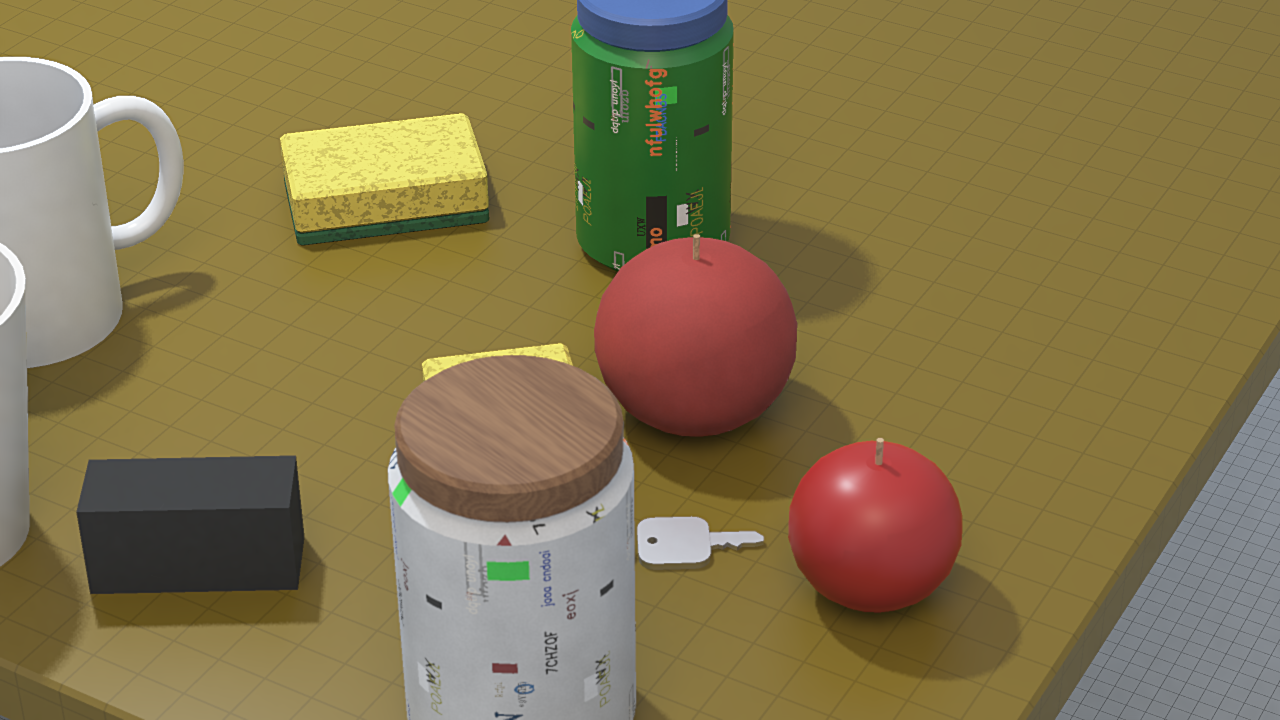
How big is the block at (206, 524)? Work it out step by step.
Physical size ≈ 7.9 cm
Edge pixels: (79, 527), (302, 522)
Size in pixels = √((302 − 79)² + (527 − 522)²) = 223 px
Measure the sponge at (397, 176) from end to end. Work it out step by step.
Physical size ≈ 8.7 cm
Edge pixels: (286, 190), (484, 166)
Size in pixels = √((484 − 286)² + (190 − 166)²) = 199 px
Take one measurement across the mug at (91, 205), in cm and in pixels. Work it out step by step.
Physical size ≈ 10.6 cm
Edge pixels: (91, 347), (92, 99)
Size in pixels = √((92 − 91)² + (347 − 99)²) = 248 px
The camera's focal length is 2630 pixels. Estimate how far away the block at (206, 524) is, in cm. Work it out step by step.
Depth = focal length × physical size / size in pixels = 2630 × 7.9 / 223 = 93.2 cm
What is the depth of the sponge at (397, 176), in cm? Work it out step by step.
Depth = focal length × physical size / size in pixels = 2630 × 8.7 / 199 = 115.0 cm
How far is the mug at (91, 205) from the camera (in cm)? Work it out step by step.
Depth = focal length × physical size / size in pixels = 2630 × 10.6 / 248 = 112.4 cm
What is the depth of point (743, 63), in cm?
127.7
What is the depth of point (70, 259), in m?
1.06
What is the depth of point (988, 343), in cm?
108.4
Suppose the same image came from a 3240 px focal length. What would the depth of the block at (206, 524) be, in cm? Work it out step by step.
Depth = focal length × physical size / size in pixels = 3240 × 7.9 / 223 = 114.8 cm
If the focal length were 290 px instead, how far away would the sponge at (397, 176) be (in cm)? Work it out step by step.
Depth = focal length × physical size / size in pixels = 290 × 8.7 / 199 = 12.7 cm
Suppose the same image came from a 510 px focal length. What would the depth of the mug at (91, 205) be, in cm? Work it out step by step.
Depth = focal length × physical size / size in pixels = 510 × 10.6 / 248 = 21.8 cm
